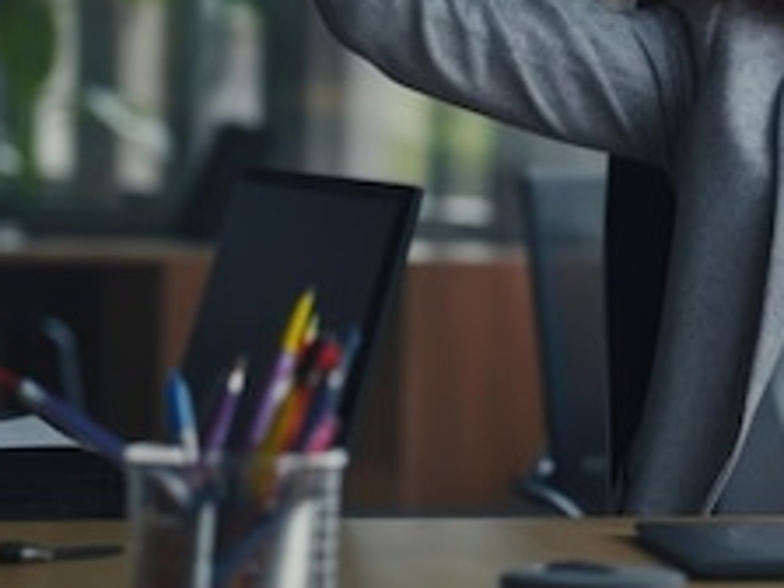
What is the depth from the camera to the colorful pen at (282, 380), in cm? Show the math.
Edge pixels: (312, 289), (253, 451)
Actual size across the line of sight ~ 9.8 cm
Apparent size = sqrt((312 - 253)**2 + (451 - 289)**2) = 172 px
Focal length ~ 4870 px
Depth = focal length * actual size / apparent size = 4870 * 9.8 / 172 = 277.5 cm
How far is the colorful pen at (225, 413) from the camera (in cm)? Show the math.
Edge pixels: (245, 358), (210, 457)
Actual size across the line of sight ~ 5.9 cm
Apparent size = sqrt((245 - 210)**2 + (457 - 358)**2) = 105 px
Depth = focal length * actual size / apparent size = 4870 * 5.9 / 105 = 273.6 cm
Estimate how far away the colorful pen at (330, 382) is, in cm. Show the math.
Edge pixels: (348, 329), (315, 452)
Actual size across the line of sight ~ 7.2 cm
Apparent size = sqrt((348 - 315)**2 + (452 - 329)**2) = 127 px
Depth = focal length * actual size / apparent size = 4870 * 7.2 / 127 = 276.1 cm
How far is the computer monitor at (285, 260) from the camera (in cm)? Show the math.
Edge pixels: (278, 169), (203, 428)
Actual size across the line of sight ~ 20.4 cm
Apparent size = sqrt((278 - 203)**2 + (428 - 169)**2) = 270 px
Depth = focal length * actual size / apparent size = 4870 * 20.4 / 270 = 368.0 cm
